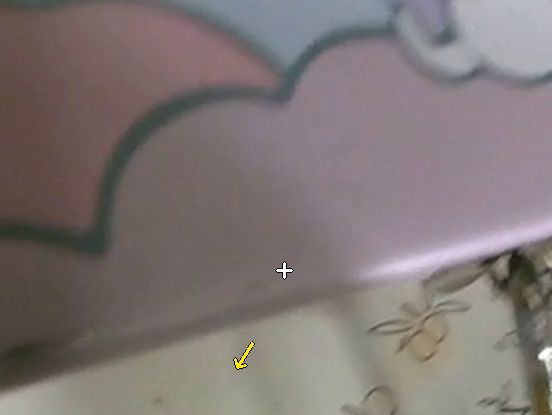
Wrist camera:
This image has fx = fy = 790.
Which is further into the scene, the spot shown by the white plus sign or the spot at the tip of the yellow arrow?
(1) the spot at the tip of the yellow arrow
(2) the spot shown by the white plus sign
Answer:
(1)
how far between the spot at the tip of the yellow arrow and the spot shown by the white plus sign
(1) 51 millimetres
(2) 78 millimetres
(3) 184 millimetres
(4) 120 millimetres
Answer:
(2)
